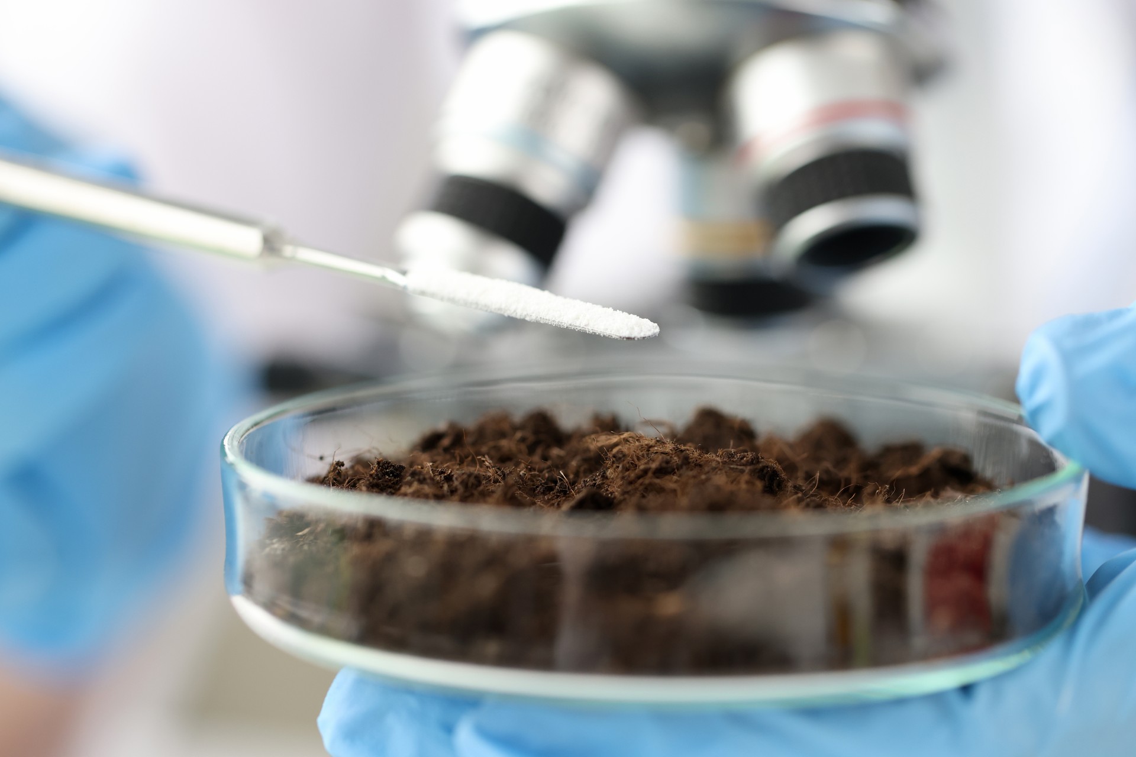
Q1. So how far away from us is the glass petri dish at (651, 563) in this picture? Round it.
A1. ~10 cm

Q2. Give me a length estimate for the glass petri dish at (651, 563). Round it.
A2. ~9 cm

